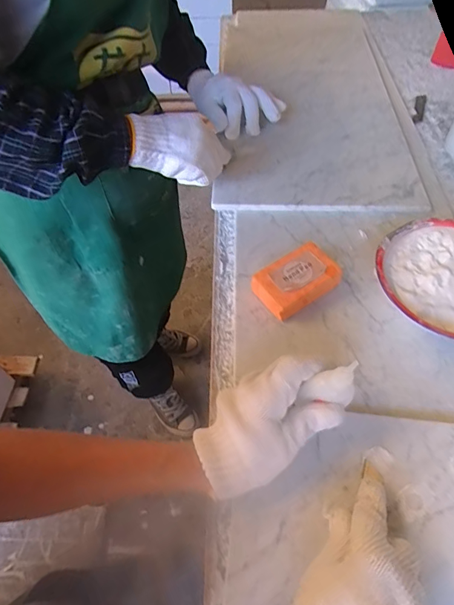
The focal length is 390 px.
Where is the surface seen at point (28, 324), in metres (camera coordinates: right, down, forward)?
(-0.716, 0.080, 1.418)

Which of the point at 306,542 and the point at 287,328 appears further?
the point at 287,328

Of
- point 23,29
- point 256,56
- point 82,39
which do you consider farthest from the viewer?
point 256,56

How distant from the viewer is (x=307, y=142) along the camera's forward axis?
658 mm

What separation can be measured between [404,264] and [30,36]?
0.479 meters

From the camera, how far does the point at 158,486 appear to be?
31.5cm

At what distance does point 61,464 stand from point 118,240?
0.383 m

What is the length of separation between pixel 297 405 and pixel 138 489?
0.484ft

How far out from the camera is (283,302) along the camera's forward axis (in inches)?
17.12

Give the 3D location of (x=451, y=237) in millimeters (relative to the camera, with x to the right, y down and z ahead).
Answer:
(273, -79, 477)

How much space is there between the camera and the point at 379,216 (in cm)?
55.6

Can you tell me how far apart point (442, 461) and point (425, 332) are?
0.146 metres

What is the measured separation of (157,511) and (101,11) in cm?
110.5

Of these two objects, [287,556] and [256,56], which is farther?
[256,56]

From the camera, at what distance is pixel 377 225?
1.798ft

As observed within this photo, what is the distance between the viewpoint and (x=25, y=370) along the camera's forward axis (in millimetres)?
1182

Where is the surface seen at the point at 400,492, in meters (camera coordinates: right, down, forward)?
(0.151, 0.166, 0.342)

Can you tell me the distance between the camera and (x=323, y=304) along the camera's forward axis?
47.2 cm

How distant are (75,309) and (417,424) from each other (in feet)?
1.802

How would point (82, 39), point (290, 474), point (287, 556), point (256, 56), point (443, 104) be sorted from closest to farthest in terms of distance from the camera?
point (287, 556)
point (290, 474)
point (82, 39)
point (443, 104)
point (256, 56)

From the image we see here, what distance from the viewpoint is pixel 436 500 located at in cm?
34.0

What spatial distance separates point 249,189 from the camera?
1.901 feet

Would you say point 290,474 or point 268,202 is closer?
point 290,474
